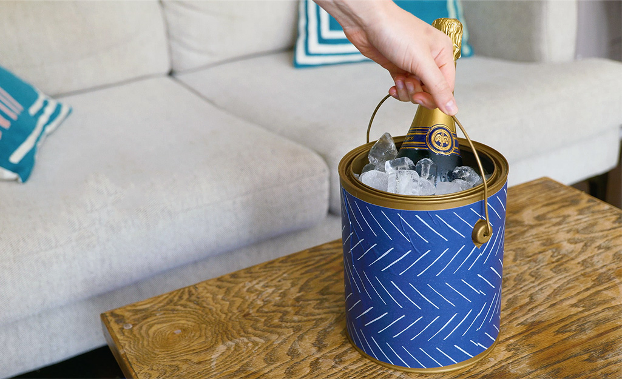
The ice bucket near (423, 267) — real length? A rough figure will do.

10 inches.

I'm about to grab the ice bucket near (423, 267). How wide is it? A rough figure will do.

6 inches.

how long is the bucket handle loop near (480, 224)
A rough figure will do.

6 inches.

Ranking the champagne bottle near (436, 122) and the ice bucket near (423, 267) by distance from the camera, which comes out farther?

The champagne bottle.

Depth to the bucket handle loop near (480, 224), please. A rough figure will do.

33 inches.

